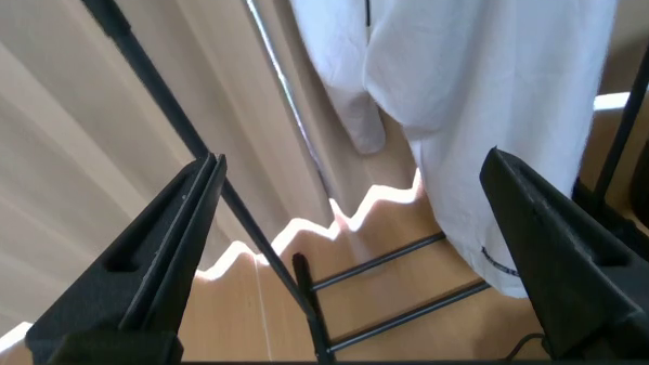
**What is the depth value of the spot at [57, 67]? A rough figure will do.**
24 inches or so.

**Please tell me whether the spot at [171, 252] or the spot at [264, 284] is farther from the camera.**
The spot at [264, 284] is more distant.

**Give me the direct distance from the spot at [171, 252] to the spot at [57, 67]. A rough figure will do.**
About 27 inches, straight-line.

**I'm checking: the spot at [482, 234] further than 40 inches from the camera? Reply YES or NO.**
NO.

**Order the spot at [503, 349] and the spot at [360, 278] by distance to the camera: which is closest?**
the spot at [503, 349]

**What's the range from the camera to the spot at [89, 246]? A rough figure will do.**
It's roughly 36 inches from the lens.

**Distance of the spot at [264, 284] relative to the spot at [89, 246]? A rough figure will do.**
It's about 18 inches.

